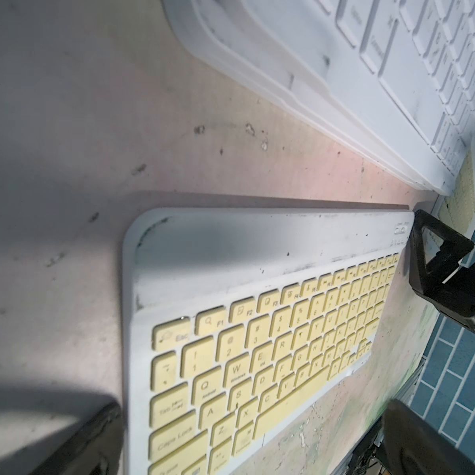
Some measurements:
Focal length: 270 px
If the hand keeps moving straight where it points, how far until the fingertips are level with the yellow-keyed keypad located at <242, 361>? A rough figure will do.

3 centimeters ahead.

